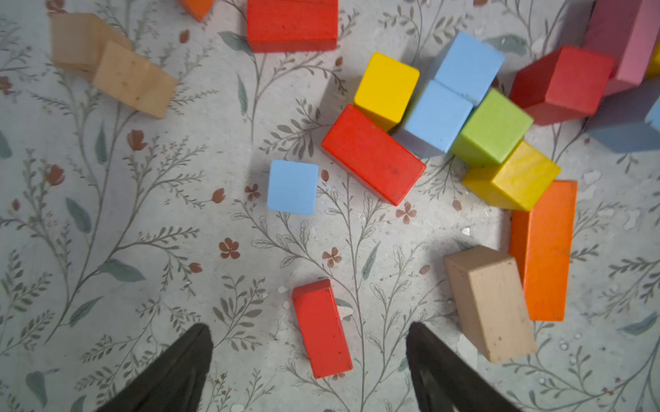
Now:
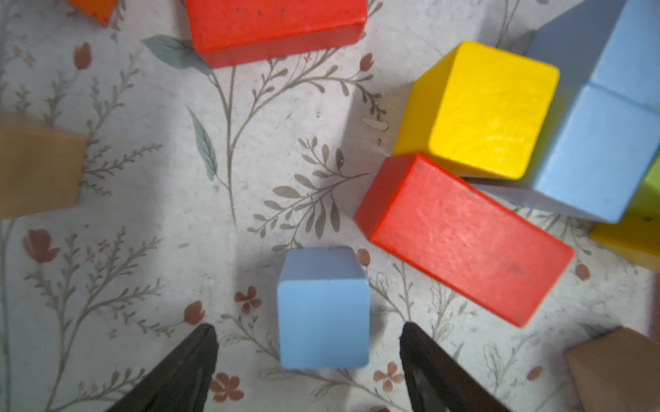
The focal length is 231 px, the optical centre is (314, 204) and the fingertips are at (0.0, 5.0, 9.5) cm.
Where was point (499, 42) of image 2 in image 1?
[414, 60]
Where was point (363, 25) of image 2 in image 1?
[336, 40]
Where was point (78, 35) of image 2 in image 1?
[184, 25]
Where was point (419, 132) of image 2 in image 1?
[354, 96]
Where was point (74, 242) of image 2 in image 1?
[156, 141]
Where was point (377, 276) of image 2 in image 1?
[332, 188]
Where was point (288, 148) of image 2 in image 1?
[289, 103]
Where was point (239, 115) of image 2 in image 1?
[264, 80]
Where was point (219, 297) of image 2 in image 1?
[235, 188]
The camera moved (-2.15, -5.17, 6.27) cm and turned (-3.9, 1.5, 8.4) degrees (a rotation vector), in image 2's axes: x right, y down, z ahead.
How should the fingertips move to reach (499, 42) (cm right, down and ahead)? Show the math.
In image 1: (414, 60)
Lens distortion: small
Corrected for the turn = (414, 60) rotated by (3.9, -1.5, -8.4) degrees = (388, 25)
Parallax in x = 388 - 499 = -111 px
Pixels from centre = 388 - 314 = 74 px
Depth = (focal length × move right - pixels from centre × move ahead) / parallax = (231 × (-2.15) - 74 × 6.27) / (-111) = (-496.65 - 463.98) / (-111) = -960.63 / (-111) = 8.7 cm
Right of the camera ≈ 7.0 cm
Down from the camera ≈ -5.7 cm
Offset = (right, down, depth) - fingertips = (7.0, -5.7, 8.7) - (0.0, 5.0, 9.5) = (7.0, -10.7, -0.8) cm
Would the fingertips close on that exact spot? no
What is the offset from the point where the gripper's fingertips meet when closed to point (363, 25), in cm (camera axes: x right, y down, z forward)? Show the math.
In image 1: (336, 40)
Lens distortion: small
Corrected for the turn = (336, 40) rotated by (3.9, -1.5, -8.4) degrees = (304, 14)
Parallax in x = 304 - 363 = -59 px
Pixels from centre = 304 - 314 = -10 px
Depth = (focal length × move right - pixels from centre × move ahead) / parallax = (231 × (-2.15) - (-10) × 6.27) / (-59) = (-496.65 - (-62.7)) / (-59) = -433.95 / (-59) = 7.4 cm
Right of the camera ≈ 1.6 cm
Down from the camera ≈ -5.4 cm
Offset = (right, down, depth) - fingertips = (1.6, -5.4, 7.4) - (0.0, 5.0, 9.5) = (1.6, -10.4, -2.1) cm
Would the fingertips close on that exact spot? no
